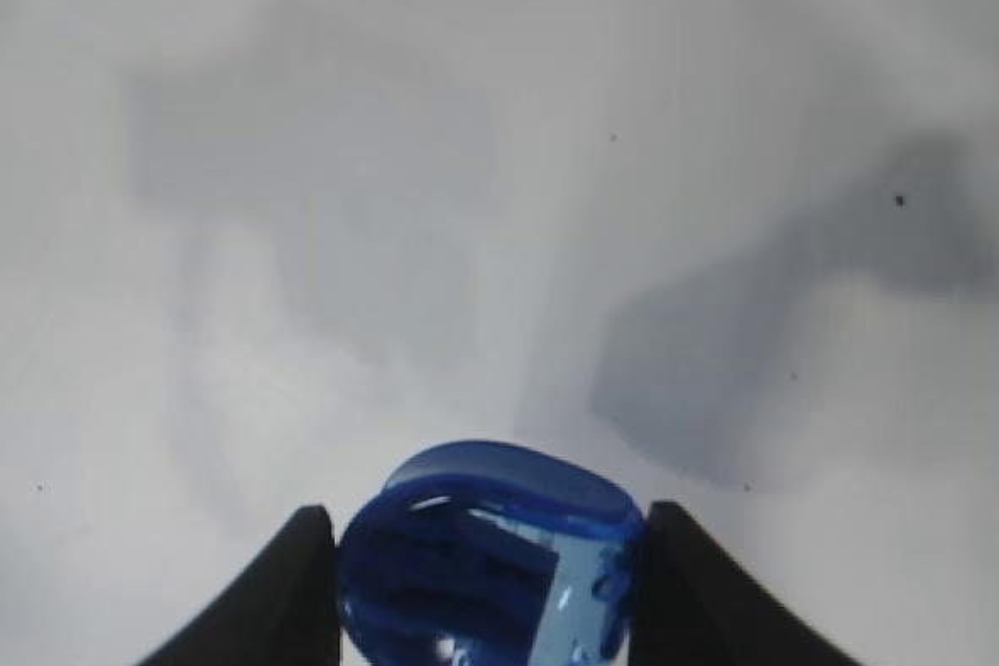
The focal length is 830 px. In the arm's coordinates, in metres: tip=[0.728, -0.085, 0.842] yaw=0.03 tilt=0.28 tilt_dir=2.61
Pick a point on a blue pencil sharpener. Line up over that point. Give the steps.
Blue pencil sharpener: at (484, 575)
Going straight down, the gripper lands at: (481, 527)
Gap right in the image ~ 0.003 m
Gap up in the image ~ 0.000 m
Image right, in the arm's axes = (cos(yaw), sin(yaw)) = (cos(0.03), sin(0.03)) = (1.000, 0.030)
Image up, in the arm's axes = (-sin(yaw), cos(yaw)) = (-0.030, 1.000)
Move = gap right * image right + gap up * image up = 0.003 * (1.000, 0.030) + 0.000 * (-0.030, 1.000) = (0.003, 0.000) m
Goal = tip + move = (0.728, -0.085) + (0.003, 0.000) = (0.731, -0.085) m
Distance to move = sqrt(0.003**2 + 0.000**2) = 0.003 m
Lined up already (within 0.02 m)? 0.003 < 0.02, so yes
